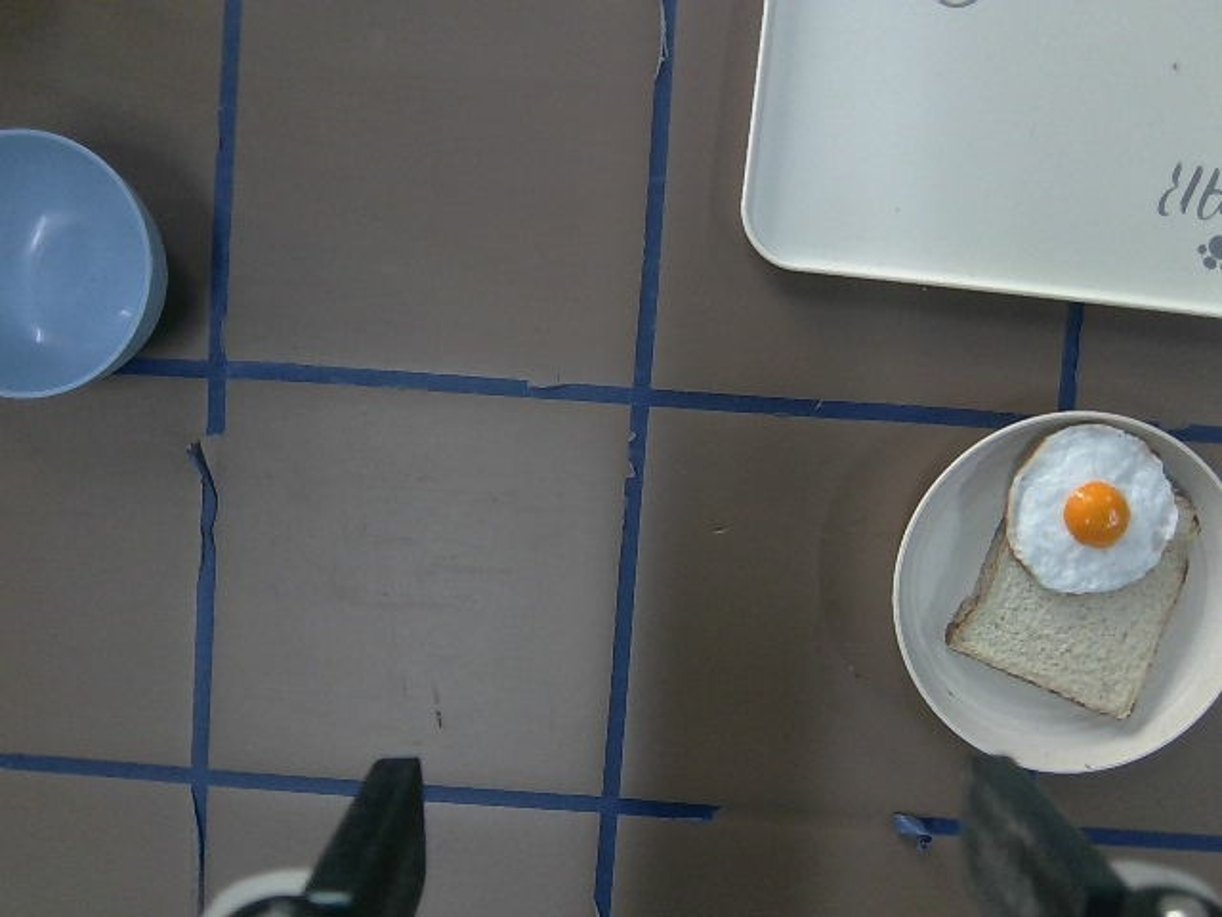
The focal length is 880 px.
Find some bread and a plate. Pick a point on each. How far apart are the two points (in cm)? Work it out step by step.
Bread: at (1083, 648), depth: about 48.8 cm
Plate: at (1003, 715), depth: about 50.0 cm
Offset across the image: about 5.6 cm
Depth offset = 50.0 - 48.8 = 1.2 cm
Total distance = sqrt(offset across the image^2 + depth offset^2) = sqrt(5.6^2 + 1.2^2) = 5.7 cm
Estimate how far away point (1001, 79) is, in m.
0.488
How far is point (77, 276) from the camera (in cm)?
49.7
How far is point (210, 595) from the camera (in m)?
0.512
